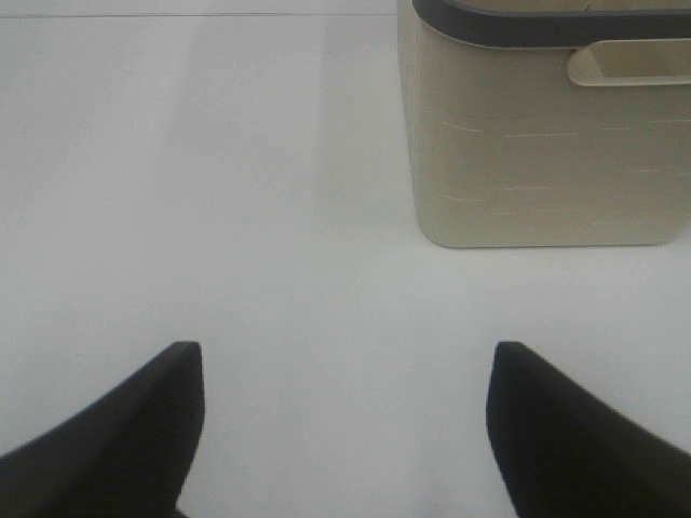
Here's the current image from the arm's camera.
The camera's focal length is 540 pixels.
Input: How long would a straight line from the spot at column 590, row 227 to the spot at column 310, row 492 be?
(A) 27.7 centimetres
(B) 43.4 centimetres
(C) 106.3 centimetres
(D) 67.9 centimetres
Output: (A)
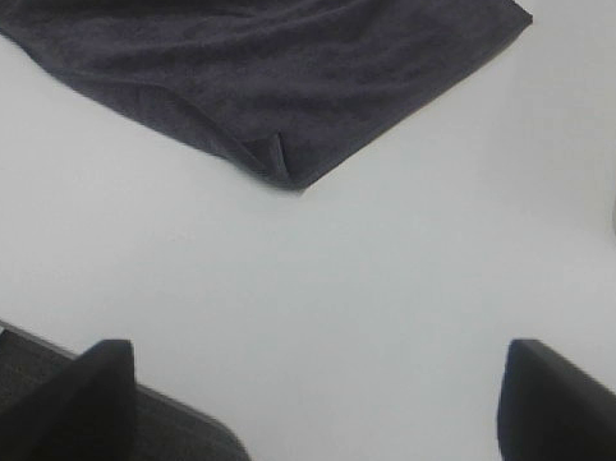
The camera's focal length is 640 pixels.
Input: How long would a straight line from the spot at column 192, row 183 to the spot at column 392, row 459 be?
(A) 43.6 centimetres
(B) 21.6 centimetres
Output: (B)
